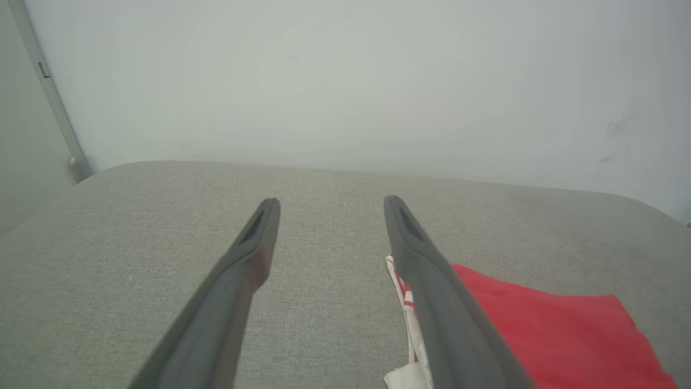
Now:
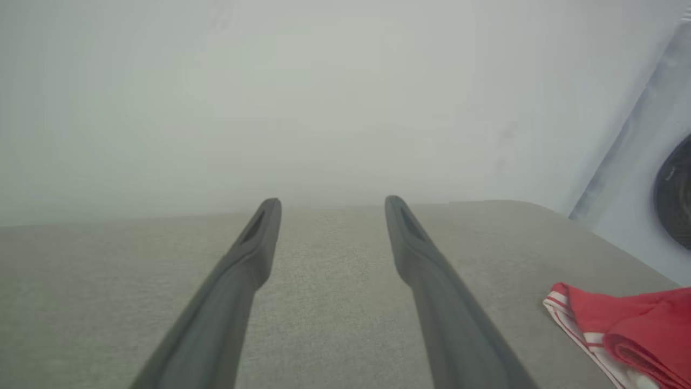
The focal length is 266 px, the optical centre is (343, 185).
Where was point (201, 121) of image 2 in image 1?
[324, 94]
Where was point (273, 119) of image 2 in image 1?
[382, 95]
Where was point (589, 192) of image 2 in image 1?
out of view
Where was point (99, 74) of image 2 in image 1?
[257, 54]
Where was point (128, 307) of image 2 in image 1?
[295, 215]
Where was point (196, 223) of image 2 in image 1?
[325, 172]
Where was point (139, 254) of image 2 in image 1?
[292, 186]
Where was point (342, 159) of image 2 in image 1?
[438, 135]
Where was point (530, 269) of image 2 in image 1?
[621, 249]
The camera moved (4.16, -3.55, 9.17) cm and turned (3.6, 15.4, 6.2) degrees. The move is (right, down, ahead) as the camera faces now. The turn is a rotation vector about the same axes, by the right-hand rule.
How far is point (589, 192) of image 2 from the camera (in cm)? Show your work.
In image 1: out of view, so can't triangulate
Estimated depth ≈ 95.4 cm
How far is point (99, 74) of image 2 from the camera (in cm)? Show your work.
In image 1: (257, 54)
Lens distortion: too large to triangulate
Estimated depth ≈ 41.2 cm
